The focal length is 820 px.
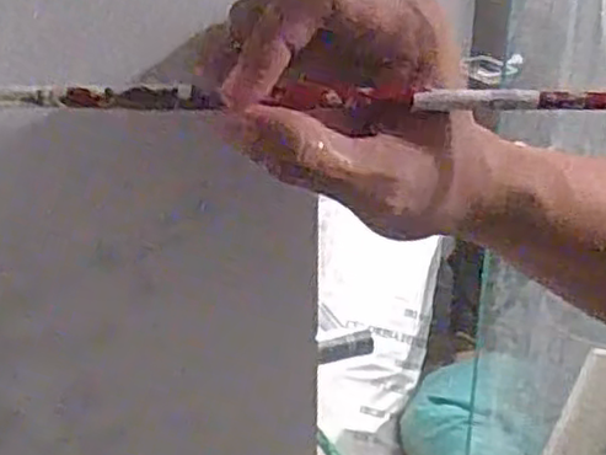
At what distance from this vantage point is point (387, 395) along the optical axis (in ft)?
6.140

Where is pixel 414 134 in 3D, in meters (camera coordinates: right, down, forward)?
(0.040, -0.033, 0.290)

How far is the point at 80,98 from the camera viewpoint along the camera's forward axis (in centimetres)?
27.3

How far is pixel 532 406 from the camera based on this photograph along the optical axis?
5.323 feet

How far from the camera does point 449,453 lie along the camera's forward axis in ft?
5.841

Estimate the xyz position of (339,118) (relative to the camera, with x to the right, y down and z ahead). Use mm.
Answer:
(13, -37, 279)

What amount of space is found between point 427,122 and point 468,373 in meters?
1.636

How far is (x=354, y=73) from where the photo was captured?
274 mm

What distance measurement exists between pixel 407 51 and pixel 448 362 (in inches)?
67.13

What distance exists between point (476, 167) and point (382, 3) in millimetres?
79

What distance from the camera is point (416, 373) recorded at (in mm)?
1904

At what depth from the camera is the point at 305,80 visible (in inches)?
10.66

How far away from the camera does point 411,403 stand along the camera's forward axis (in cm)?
186.7

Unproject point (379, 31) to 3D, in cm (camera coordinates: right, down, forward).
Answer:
(2.6, -6.6, 27.1)

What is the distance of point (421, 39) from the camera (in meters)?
0.279
